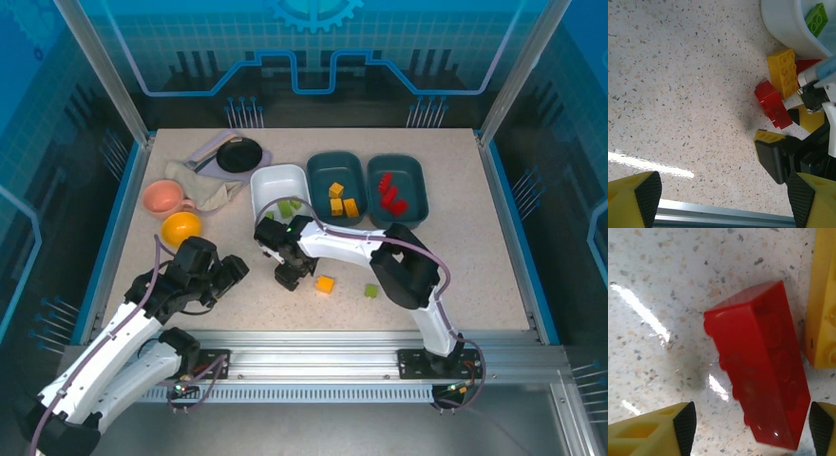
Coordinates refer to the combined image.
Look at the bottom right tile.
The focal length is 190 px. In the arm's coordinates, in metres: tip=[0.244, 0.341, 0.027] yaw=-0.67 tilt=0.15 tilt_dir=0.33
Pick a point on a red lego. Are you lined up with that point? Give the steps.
Red lego: at (761, 382)
Going straight down, the gripper lands at: (752, 411)
Error right in the image ≈ 0.002 m
Error up in the image ≈ 0.027 m
Image right, in the arm's axes = (cos(yaw), sin(yaw)) = (cos(-0.67), sin(-0.67)) = (0.784, -0.621)
Image up, in the arm's axes = (-sin(yaw), cos(yaw)) = (0.621, 0.784)
Move = error right · image right + error up · image up = 0.002 · (0.784, -0.621) + 0.027 · (0.621, 0.784) = (0.018, 0.020) m
Target = tip + move = (0.244, 0.341) + (0.018, 0.020) = (0.262, 0.361) m
Distance to move = √(0.018² + 0.020²) = 0.027 m
Lined up (within 0.02 m)? 0.027 ≥ 0.02, so no
